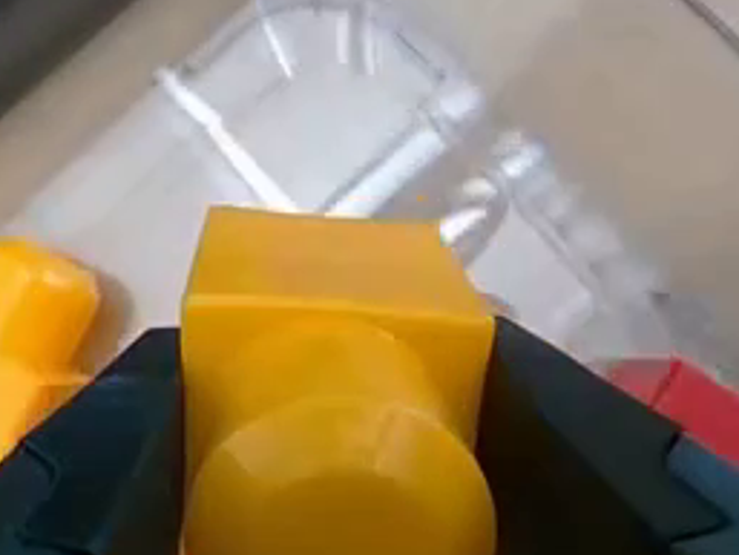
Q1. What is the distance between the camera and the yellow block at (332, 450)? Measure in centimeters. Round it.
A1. 8 centimeters.

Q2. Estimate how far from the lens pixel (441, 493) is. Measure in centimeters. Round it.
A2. 8 centimeters.

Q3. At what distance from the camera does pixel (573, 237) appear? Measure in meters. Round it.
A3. 0.20 meters.

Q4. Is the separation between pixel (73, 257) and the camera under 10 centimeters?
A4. No.

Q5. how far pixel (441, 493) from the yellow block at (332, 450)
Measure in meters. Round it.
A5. 0.01 meters.

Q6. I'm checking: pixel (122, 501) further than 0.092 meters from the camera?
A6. No.

